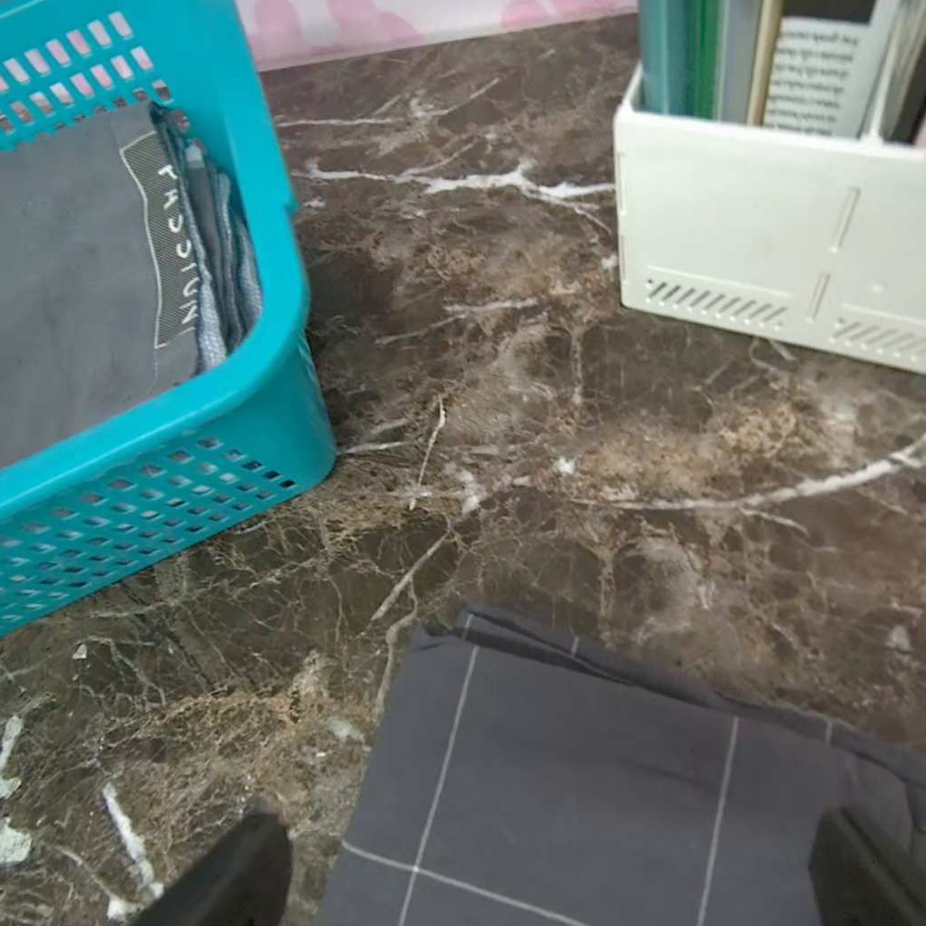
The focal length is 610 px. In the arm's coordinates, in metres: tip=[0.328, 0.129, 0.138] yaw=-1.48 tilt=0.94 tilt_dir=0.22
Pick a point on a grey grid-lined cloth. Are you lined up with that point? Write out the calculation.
Grey grid-lined cloth: at (570, 886)
Where the gripper would land if lowered vertically: (606, 840)
Offset right in the picture ~ -0.012 m
Offset up in the picture ~ -0.013 m
Picture right, in the arm's axes = (cos(yaw), sin(yaw)) = (cos(-1.48), sin(-1.48)) = (0.091, -0.996)
Picture up, in the arm's axes = (-sin(yaw), cos(yaw)) = (0.996, 0.091)
Move = offset right * picture right + offset up * picture up = -0.012 * (0.091, -0.996) + (-0.013) * (0.996, 0.091) = (-0.014, 0.011) m
New position = tip + move = (0.328, 0.129) + (-0.014, 0.011) = (0.314, 0.140) m
Distance to move = sqrt((-0.014)**2 + 0.011**2) = 0.018 m
Lined up (within 0.02 m)? 0.018 < 0.02, so yes
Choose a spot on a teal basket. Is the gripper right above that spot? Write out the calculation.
Teal basket: at (109, 36)
Where the gripper would land if lowered vertically: (606, 840)
Offset right in the picture ~ -0.216 m
Offset up in the picture ~ 0.315 m
Picture right, in the arm's axes = (cos(yaw), sin(yaw)) = (cos(-1.48), sin(-1.48)) = (0.091, -0.996)
Picture up, in the arm's axes = (-sin(yaw), cos(yaw)) = (0.996, 0.091)
Move = offset right * picture right + offset up * picture up = -0.216 * (0.091, -0.996) + 0.315 * (0.996, 0.091) = (0.294, 0.244) m
New position = tip + move = (0.328, 0.129) + (0.294, 0.244) = (0.622, 0.373) m
Distance to move = sqrt(0.294**2 + 0.244**2) = 0.382 m
Lined up (within 0.02 m)? 0.382 >= 0.02, so no
